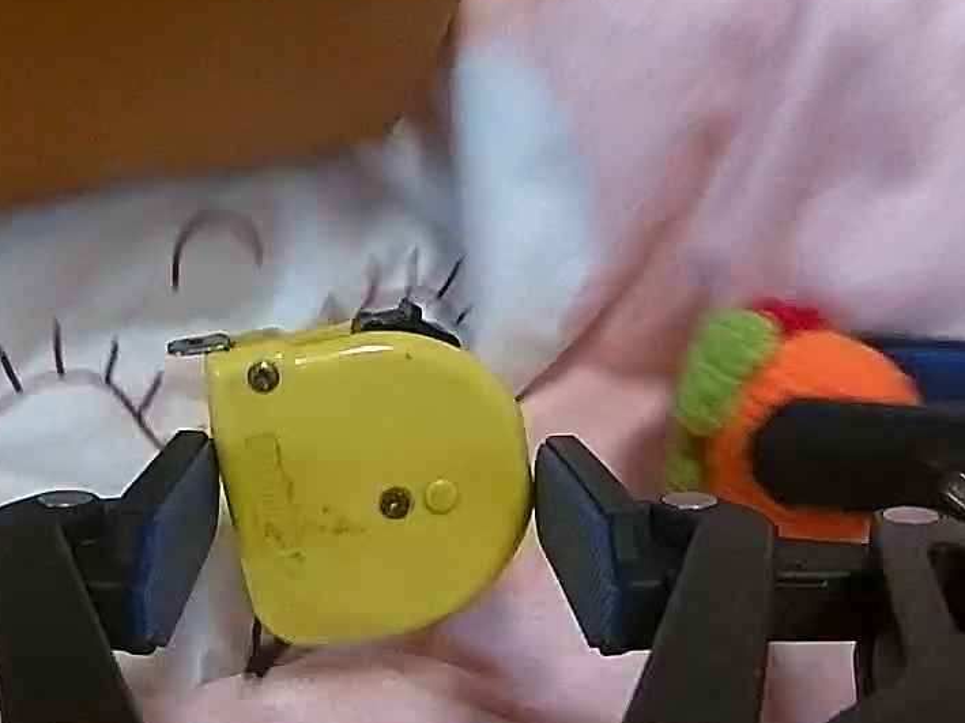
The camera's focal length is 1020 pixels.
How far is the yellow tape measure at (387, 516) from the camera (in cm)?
15.5
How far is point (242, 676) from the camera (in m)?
0.169
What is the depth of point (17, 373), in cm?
20.0
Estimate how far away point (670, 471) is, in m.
0.200
